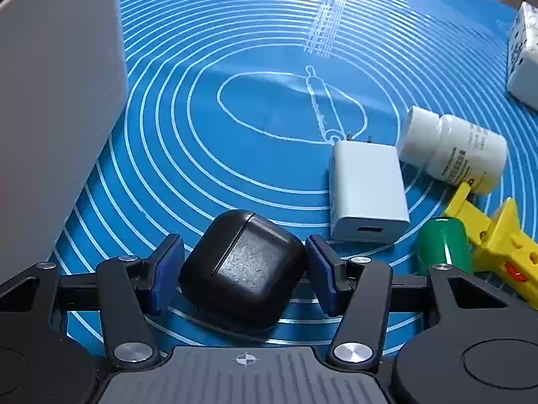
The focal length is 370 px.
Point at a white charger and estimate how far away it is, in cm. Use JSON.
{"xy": [368, 192], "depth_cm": 16.0}
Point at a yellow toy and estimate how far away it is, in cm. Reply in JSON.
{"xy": [522, 257], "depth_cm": 14.1}
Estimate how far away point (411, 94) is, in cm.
24.1
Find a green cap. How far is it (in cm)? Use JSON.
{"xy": [445, 247], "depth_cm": 14.3}
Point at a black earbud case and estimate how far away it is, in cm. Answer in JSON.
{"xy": [242, 272], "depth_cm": 11.8}
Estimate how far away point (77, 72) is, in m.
0.14
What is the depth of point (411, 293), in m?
0.09
